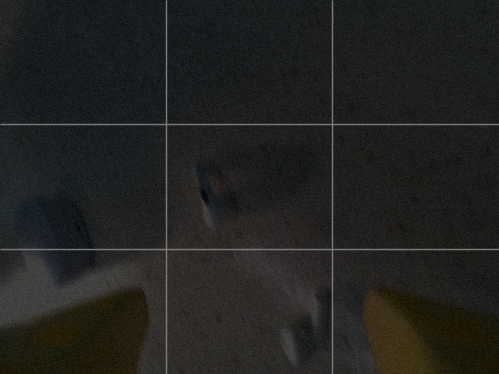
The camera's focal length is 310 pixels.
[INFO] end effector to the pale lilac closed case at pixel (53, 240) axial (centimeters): 8.0
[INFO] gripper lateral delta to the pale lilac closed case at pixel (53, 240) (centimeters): 12.0 left
